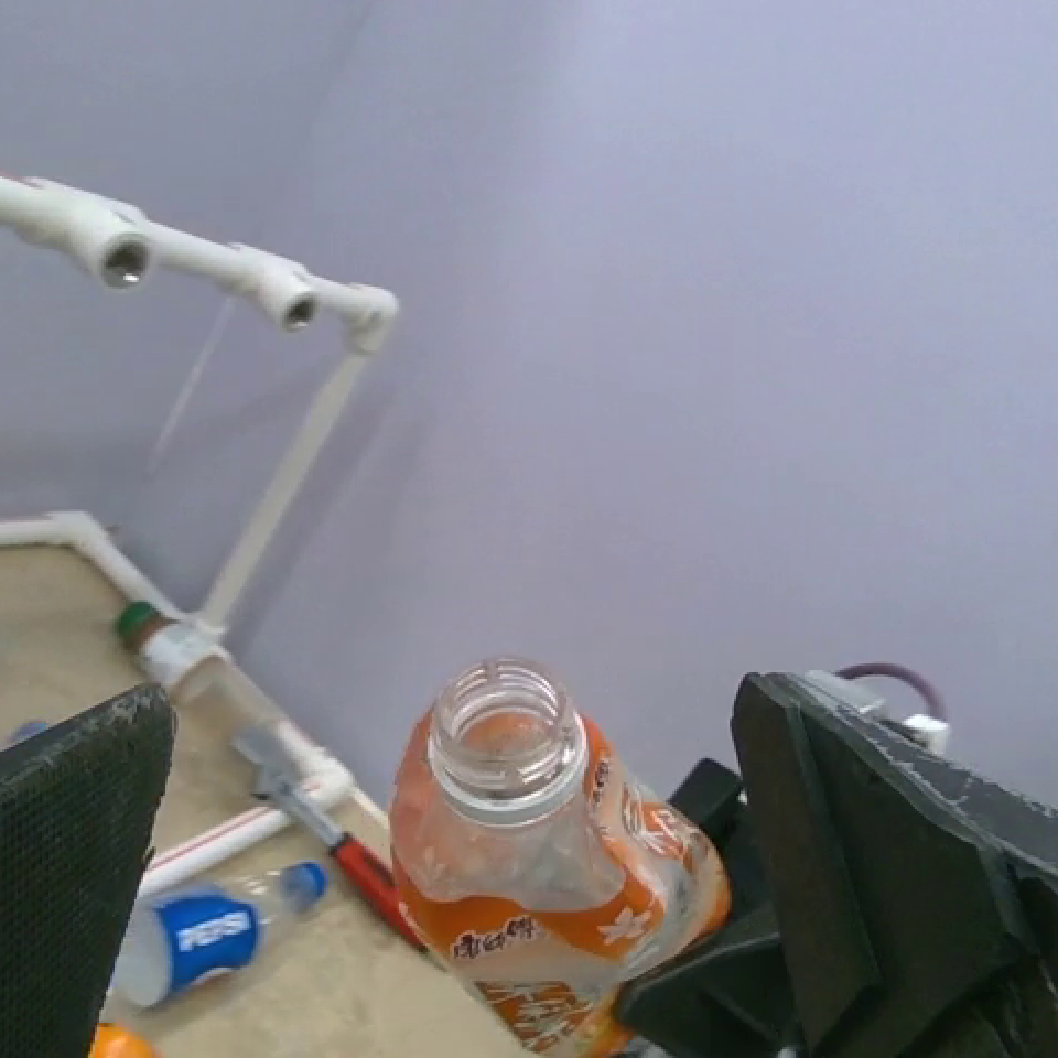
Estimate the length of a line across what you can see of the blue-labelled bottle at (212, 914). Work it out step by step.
Real size ≈ 5.8 cm
Edge pixels: (200, 884), (236, 969)
Apparent size = √((236 - 200)² + (969 - 884)²) = 92 px
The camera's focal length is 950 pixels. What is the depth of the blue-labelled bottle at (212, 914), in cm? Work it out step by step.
Depth = focal length · real size / apparent size = 950 · 5.8 / 92 = 59.9 cm
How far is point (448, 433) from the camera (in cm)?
85.9
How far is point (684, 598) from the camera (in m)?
0.78
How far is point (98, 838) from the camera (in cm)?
11.6
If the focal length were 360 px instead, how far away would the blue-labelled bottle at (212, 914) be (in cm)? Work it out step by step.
Depth = focal length · real size / apparent size = 360 · 5.8 / 92 = 22.7 cm
